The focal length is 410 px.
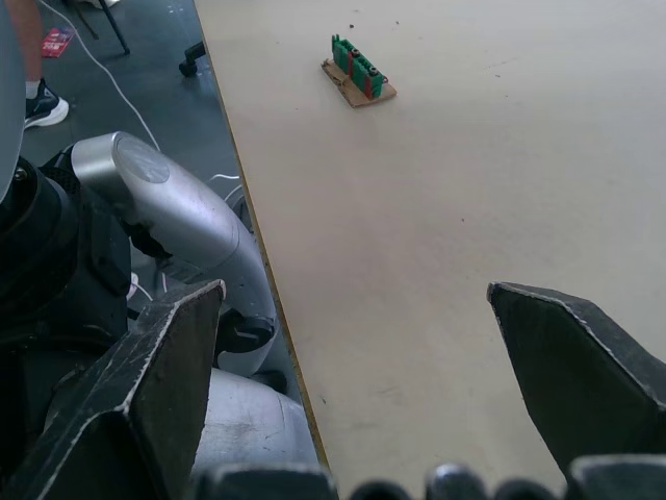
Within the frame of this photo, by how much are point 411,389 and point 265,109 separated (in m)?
0.174

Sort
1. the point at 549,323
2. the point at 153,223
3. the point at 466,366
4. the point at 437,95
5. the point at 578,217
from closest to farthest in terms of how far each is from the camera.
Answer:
the point at 549,323, the point at 466,366, the point at 578,217, the point at 437,95, the point at 153,223

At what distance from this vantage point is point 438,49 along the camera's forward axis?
27.8 centimetres

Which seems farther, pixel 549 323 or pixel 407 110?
pixel 407 110

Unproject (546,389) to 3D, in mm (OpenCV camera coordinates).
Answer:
(43, 29, 83)

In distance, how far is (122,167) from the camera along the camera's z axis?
34.7 cm

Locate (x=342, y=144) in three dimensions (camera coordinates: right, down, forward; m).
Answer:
(0.004, -0.056, 0.225)

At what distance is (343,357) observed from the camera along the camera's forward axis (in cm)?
15.9

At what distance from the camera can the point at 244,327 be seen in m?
0.581

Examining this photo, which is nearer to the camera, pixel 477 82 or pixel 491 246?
pixel 491 246

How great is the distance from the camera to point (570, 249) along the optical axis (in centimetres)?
18.7

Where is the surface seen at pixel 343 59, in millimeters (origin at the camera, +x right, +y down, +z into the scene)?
(5, -116, 254)

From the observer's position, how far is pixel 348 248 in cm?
18.7

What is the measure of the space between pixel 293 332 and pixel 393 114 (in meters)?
0.144

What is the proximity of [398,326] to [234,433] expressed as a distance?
0.653 feet

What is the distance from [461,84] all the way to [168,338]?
24.3cm

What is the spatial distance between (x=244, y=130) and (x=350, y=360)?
143 millimetres

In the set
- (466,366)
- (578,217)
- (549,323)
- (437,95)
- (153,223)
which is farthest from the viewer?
(153,223)

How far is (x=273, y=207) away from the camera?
0.200 meters

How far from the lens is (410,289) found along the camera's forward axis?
176 millimetres

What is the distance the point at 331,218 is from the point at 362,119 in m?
0.075

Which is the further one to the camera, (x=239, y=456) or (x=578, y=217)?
(x=239, y=456)

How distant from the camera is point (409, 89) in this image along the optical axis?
25.3cm
